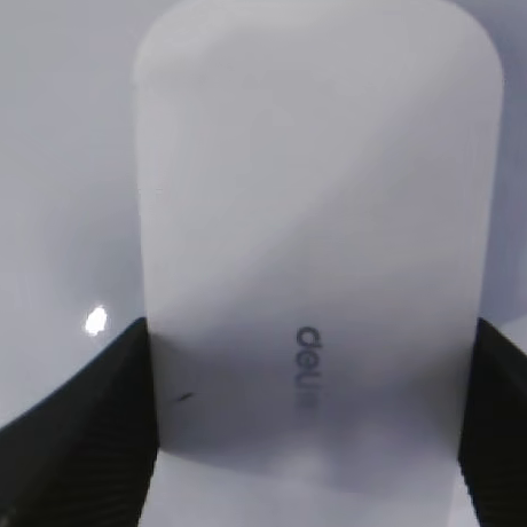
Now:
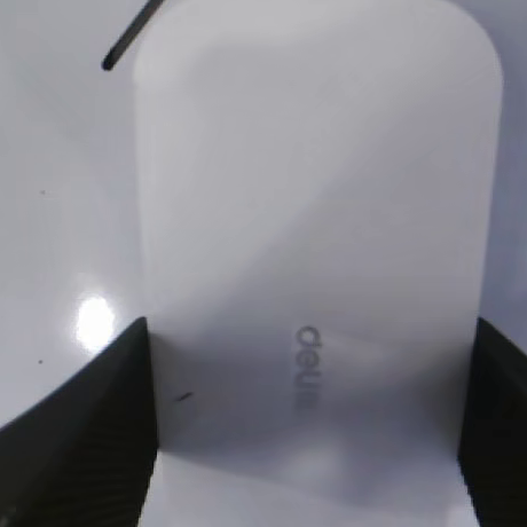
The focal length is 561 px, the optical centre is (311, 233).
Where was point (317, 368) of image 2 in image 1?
moved
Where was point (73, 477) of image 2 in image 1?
on the gripper
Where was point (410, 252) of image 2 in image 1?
[194, 265]
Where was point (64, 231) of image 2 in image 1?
out of view
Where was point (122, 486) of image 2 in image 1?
on the gripper
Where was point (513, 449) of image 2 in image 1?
on the gripper
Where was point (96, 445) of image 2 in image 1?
on the gripper
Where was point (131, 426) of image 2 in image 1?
on the gripper
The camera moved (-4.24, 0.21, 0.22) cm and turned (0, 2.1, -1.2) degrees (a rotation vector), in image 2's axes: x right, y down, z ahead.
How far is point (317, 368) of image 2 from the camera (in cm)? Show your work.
In image 1: it moved, so can't triangulate
Estimated depth ≈ 10.4 cm
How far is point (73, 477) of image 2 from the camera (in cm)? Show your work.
In image 1: it moves with the camera, so can't triangulate
Estimated depth ≈ 7.4 cm
